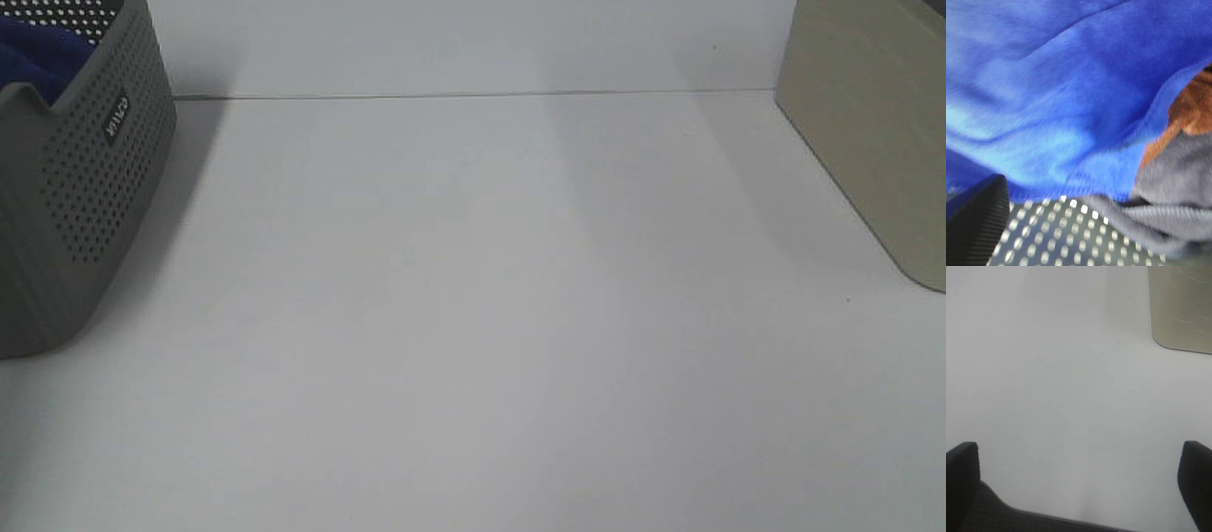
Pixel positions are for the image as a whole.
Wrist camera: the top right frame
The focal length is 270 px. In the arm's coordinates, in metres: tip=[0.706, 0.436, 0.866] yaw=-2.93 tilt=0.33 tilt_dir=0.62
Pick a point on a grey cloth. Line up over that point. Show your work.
Grey cloth: pixel (1187, 172)
Spot straight below the gripper: (1130, 154)
Offset right in the image ~ 0.032 m
Offset up in the image ~ -0.033 m
Image right, in the arm's axes = (cos(yaw), sin(yaw)) = (cos(-2.93), sin(-2.93)) = (-0.978, -0.210)
Image up, in the arm's axes = (-sin(yaw), cos(yaw)) = (0.210, -0.978)
Move = offset right * image right + offset up * image up = 0.032 * (-0.978, -0.210) + (-0.033) * (0.210, -0.978) = (-0.038, 0.026) m
Target = tip + move = (0.706, 0.436) + (-0.038, 0.026) = (0.668, 0.462) m
Distance to move = sqrt((-0.038)**2 + 0.026**2) = 0.046 m
Already lined up (within 0.02 m)? 0.046 >= 0.02, so no
